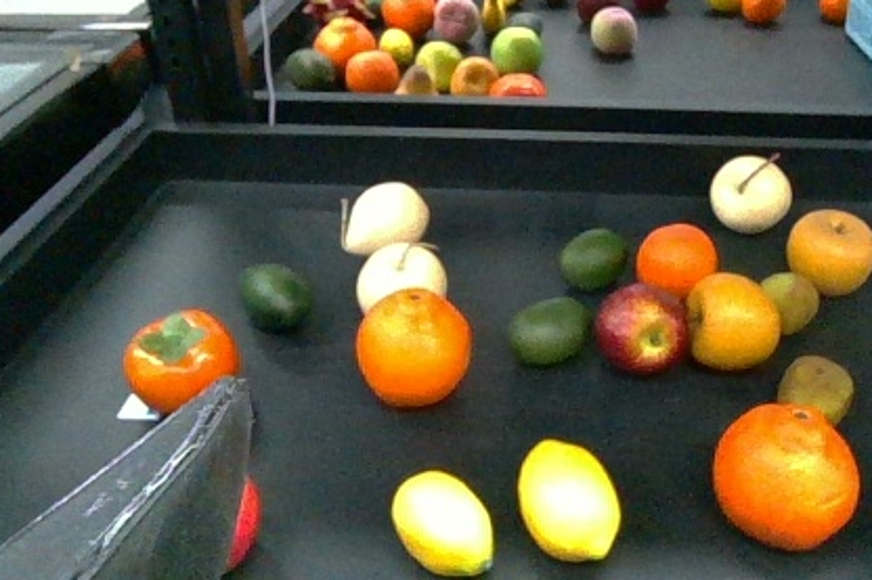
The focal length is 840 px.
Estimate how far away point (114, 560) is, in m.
0.072
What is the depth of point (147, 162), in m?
1.059
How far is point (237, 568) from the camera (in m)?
0.593
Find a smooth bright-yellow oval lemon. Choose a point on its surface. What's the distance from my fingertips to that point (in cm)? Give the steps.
Where the fingertips would meet: at (581, 410), depth ≈ 10.0 cm
Smooth bright-yellow oval lemon: at (567, 497), depth ≈ 58.0 cm
Forward = object depth - fingertip depth = 58.0 - 10.0 = 48.0 cm
Right of the fingertips ≈ 2.8 cm
Down from the fingertips ≈ 16.8 cm
Distance = √(forward² + right² + down²) = √(48.0² + 2.8² + 16.8²) = 50.9 cm
